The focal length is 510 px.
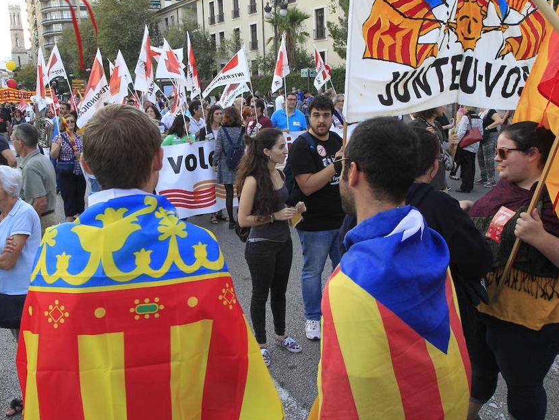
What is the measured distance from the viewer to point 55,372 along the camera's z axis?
5.53 ft

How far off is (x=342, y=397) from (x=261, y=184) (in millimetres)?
2344

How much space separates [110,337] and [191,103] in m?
11.3

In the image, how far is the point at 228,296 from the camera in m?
1.84

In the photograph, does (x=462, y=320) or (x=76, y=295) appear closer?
(x=76, y=295)

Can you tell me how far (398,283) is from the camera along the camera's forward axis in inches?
68.1

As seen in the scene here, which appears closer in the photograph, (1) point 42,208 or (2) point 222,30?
(1) point 42,208

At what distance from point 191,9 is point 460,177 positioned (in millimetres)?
53424

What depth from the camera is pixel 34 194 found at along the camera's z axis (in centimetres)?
536

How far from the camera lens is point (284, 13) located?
21.7 meters

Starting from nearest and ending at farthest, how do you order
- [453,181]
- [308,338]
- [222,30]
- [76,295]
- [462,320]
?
[76,295] → [462,320] → [308,338] → [453,181] → [222,30]

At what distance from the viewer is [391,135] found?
191cm

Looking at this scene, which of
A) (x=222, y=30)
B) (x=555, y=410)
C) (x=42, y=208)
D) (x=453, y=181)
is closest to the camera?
(x=555, y=410)

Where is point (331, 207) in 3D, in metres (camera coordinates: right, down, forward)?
(0.42, -0.02, 4.22)

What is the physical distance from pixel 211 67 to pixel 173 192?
44.8 meters

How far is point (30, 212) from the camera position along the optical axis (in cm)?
344

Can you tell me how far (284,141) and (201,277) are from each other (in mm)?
2451

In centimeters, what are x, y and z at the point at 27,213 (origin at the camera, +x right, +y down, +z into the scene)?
(-172, 3, 342)

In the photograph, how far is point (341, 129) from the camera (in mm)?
9955

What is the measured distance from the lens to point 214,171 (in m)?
7.69

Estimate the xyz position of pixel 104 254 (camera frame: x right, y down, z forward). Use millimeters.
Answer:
(-583, 149, 1677)

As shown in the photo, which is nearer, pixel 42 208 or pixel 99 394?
pixel 99 394

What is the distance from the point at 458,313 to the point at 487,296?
60 centimetres
